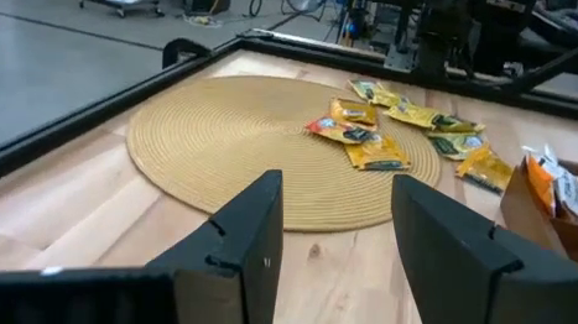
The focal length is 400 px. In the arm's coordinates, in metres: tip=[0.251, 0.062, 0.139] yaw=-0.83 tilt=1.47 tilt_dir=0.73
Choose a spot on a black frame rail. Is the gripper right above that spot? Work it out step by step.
Black frame rail: pixel (55, 129)
Spot straight below the gripper: below the image
Offset right in the image ~ -0.221 m
Offset up in the image ~ 0.224 m
Image right, in the arm's axes = (cos(yaw), sin(yaw)) = (cos(-0.83), sin(-0.83)) = (0.675, -0.738)
Image up, in the arm's axes = (-sin(yaw), cos(yaw)) = (0.738, 0.675)
Move = offset right * image right + offset up * image up = -0.221 * (0.675, -0.738) + 0.224 * (0.738, 0.675) = (0.016, 0.314) m
Goal = tip + move = (0.251, 0.062) + (0.016, 0.314) = (0.267, 0.376) m
Length of the move = sqrt(0.016**2 + 0.314**2) = 0.314 m
Lined up (within 0.02 m)? 0.314 >= 0.02, so no
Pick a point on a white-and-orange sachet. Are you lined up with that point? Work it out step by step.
White-and-orange sachet: pixel (552, 181)
Spot straight below the gripper: below the image
Offset right in the image ~ 0.199 m
Offset up in the image ~ 0.175 m
Image right, in the arm's axes = (cos(yaw), sin(yaw)) = (cos(-0.83), sin(-0.83)) = (0.675, -0.738)
Image up, in the arm's axes = (-sin(yaw), cos(yaw)) = (0.738, 0.675)
Move = offset right * image right + offset up * image up = 0.199 * (0.675, -0.738) + 0.175 * (0.738, 0.675) = (0.263, -0.029) m
Goal = tip + move = (0.251, 0.062) + (0.263, -0.029) = (0.514, 0.033) m
Length of the move = sqrt(0.263**2 + (-0.029)**2) = 0.265 m
Lined up (within 0.02 m)? 0.265 >= 0.02, so no
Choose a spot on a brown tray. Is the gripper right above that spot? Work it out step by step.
Brown tray: pixel (566, 226)
Spot straight below the gripper: below the image
Offset right in the image ~ 0.198 m
Offset up in the image ~ 0.141 m
Image right, in the arm's axes = (cos(yaw), sin(yaw)) = (cos(-0.83), sin(-0.83)) = (0.675, -0.738)
Image up, in the arm's axes = (-sin(yaw), cos(yaw)) = (0.738, 0.675)
Move = offset right * image right + offset up * image up = 0.198 * (0.675, -0.738) + 0.141 * (0.738, 0.675) = (0.238, -0.051) m
Goal = tip + move = (0.251, 0.062) + (0.238, -0.051) = (0.489, 0.011) m
Length of the move = sqrt(0.238**2 + (-0.051)**2) = 0.243 m
Lined up (within 0.02 m)? 0.243 >= 0.02, so no
